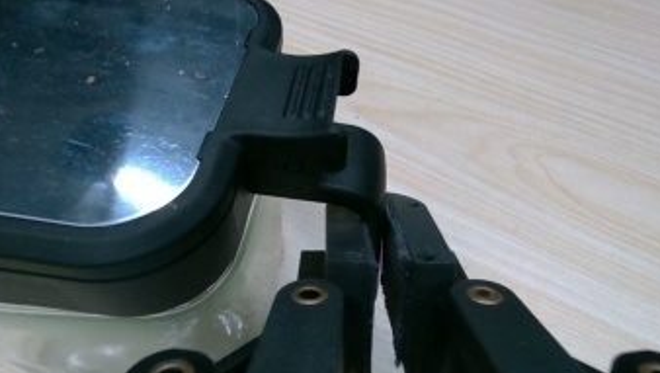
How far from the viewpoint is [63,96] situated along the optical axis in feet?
0.296

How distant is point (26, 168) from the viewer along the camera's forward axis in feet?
0.259

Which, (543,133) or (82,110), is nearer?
(82,110)

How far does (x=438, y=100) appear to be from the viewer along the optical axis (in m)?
0.218

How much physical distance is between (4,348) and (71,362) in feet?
0.077

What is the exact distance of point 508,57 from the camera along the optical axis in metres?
0.247

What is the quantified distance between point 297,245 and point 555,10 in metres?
0.250

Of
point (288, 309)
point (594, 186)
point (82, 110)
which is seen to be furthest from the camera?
point (594, 186)

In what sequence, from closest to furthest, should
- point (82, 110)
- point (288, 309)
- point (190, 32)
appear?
point (288, 309), point (82, 110), point (190, 32)

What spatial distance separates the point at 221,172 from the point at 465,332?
5.2cm

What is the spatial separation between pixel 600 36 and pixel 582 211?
155mm

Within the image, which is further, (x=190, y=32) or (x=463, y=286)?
(x=190, y=32)

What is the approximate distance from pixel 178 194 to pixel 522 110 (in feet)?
0.634

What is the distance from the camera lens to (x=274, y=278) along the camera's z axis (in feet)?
0.477

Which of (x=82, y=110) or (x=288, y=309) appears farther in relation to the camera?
(x=82, y=110)

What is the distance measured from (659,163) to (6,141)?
0.826 ft

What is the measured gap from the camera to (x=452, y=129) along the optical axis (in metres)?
0.205

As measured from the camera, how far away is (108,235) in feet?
0.238

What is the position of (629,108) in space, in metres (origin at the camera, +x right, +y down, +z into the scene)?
(0.162, -0.042, 0.227)

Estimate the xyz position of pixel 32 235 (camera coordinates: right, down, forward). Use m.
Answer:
(-0.056, 0.009, 0.080)

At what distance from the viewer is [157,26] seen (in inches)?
4.44

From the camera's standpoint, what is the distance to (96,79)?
94 millimetres

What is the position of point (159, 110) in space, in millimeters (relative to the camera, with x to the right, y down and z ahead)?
(-36, -16, 90)
